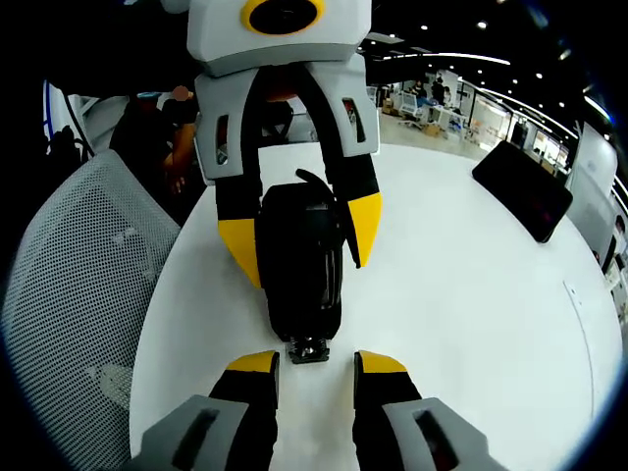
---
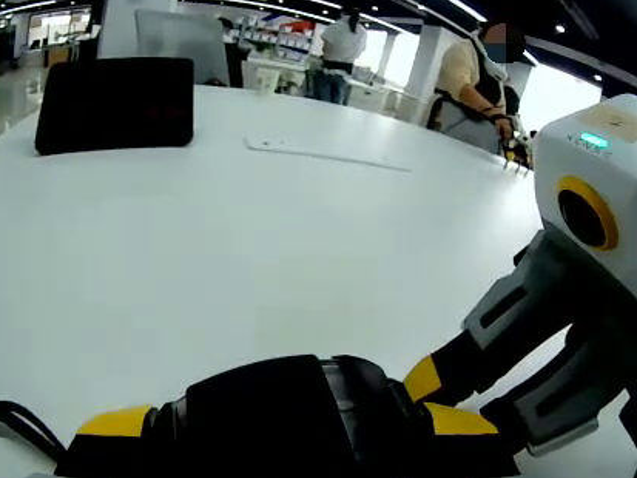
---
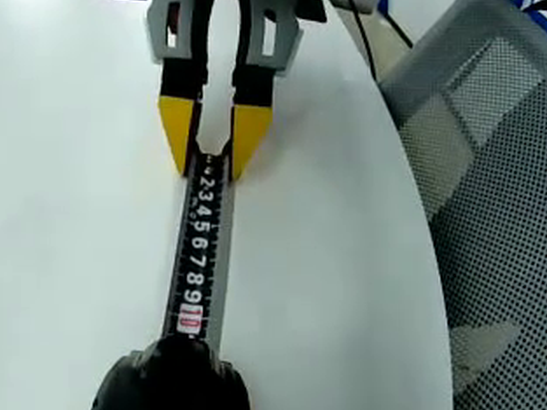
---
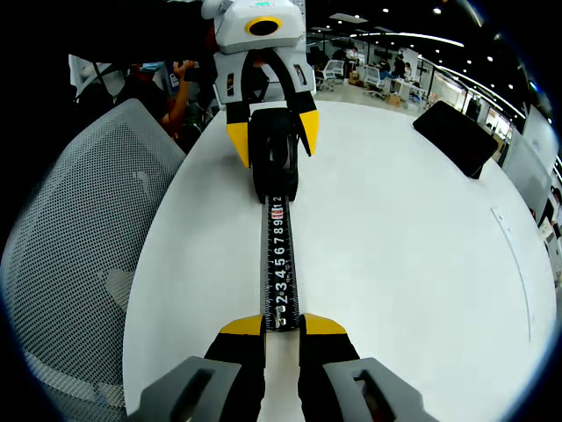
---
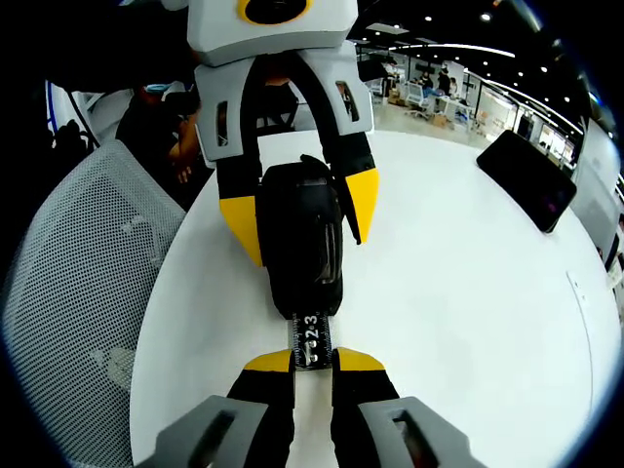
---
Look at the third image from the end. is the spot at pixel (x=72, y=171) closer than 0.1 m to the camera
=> nope
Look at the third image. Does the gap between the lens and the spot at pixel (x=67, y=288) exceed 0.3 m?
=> nope
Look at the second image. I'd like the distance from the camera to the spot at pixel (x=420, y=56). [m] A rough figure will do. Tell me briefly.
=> Somewhere near 5.19 m.
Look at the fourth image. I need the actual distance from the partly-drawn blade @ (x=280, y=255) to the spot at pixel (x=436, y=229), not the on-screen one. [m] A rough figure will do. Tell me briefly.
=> Around 0.19 m, point to point.
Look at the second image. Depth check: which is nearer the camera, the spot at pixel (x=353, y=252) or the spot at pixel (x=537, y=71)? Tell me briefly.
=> Closer: the spot at pixel (x=353, y=252)
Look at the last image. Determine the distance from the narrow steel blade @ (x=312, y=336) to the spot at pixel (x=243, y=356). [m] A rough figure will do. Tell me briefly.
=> About 0.05 m.
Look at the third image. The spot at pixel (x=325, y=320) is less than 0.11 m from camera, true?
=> nope
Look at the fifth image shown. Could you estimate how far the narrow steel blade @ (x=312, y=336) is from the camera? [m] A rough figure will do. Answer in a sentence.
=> It's about 0.12 m away.
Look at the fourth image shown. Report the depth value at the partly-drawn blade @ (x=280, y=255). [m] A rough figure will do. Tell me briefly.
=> Approximately 0.15 m.
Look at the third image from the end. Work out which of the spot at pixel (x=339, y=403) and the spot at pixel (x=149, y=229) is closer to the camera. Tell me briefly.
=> Looks like the spot at pixel (x=339, y=403).
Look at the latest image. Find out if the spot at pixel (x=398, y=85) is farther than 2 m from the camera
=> yep
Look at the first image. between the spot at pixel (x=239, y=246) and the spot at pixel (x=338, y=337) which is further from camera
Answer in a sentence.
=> The spot at pixel (x=338, y=337) is more distant.
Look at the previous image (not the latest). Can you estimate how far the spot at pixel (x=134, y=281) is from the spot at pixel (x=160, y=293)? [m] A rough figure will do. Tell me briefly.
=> approx 0.04 m
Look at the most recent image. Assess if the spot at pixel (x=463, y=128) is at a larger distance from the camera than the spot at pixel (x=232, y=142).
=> yep
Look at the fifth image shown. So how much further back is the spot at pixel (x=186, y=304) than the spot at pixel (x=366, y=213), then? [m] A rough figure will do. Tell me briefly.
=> By about 0.03 m.
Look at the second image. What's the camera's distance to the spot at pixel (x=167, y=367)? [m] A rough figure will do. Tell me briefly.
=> Approximately 0.15 m.
